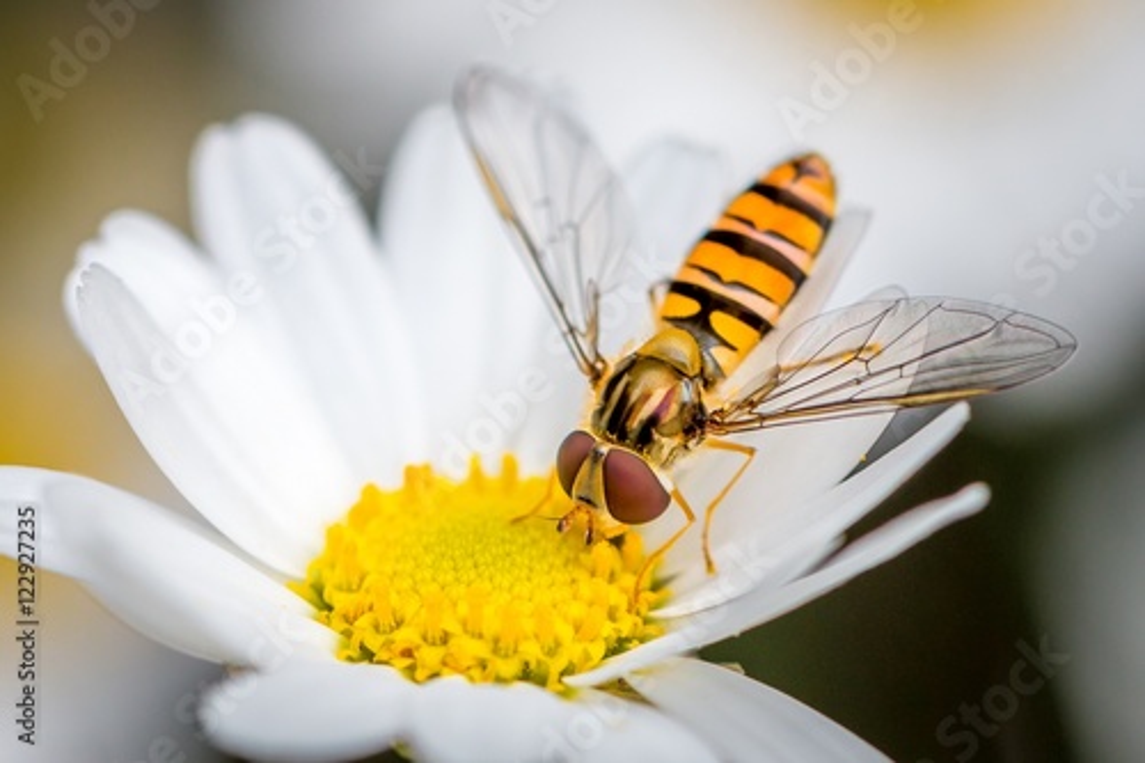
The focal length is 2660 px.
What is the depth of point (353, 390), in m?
0.078
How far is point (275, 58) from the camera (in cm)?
10.0
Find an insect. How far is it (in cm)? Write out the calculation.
Pixel: (713, 317)
Edge pixels: (479, 170), (1047, 372)
Span in the image = sqrt((1047 - 479)**2 + (372 - 170)**2) = 603 px
Actual span ~ 1.6 cm
Distance = focal length * actual span / span in the image = 2660 * 1.6 / 603 = 7.1 cm
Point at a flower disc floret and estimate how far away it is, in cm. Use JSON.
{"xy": [479, 583], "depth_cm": 7.0}
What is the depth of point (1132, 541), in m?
0.083
